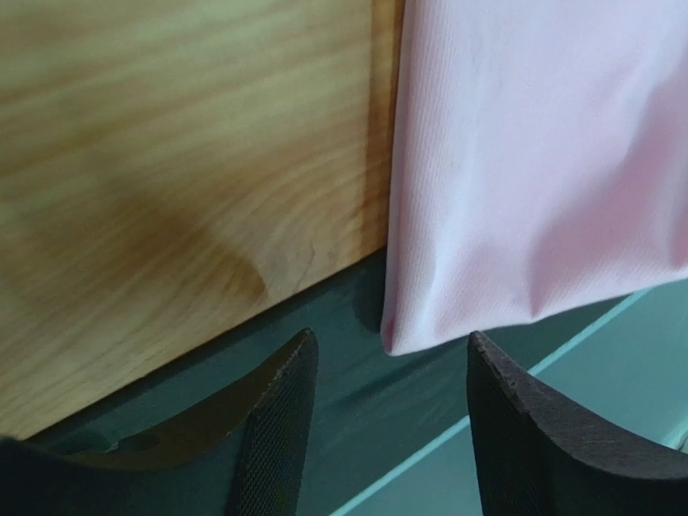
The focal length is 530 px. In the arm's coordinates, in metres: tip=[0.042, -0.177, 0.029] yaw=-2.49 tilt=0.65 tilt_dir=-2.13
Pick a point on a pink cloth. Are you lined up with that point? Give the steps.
Pink cloth: pixel (653, 111)
Where the gripper would land if lowered straight down: (343, 286)
Error right in the image ≈ 0.133 m
Error up in the image ≈ 0.031 m
Image right, in the arm's axes = (cos(yaw), sin(yaw)) = (cos(-2.49), sin(-2.49)) = (-0.795, -0.606)
Image up, in the arm's axes = (-sin(yaw), cos(yaw)) = (0.606, -0.795)
Move = error right · image right + error up · image up = 0.133 · (-0.795, -0.606) + 0.031 · (0.606, -0.795) = (-0.087, -0.105) m
New position = tip + move = (0.042, -0.177) + (-0.087, -0.105) = (-0.045, -0.282) m
Distance to move = √((-0.087)² + (-0.105)²) = 0.136 m
Lined up (within 0.02 m)? 0.136 ≥ 0.02, so no
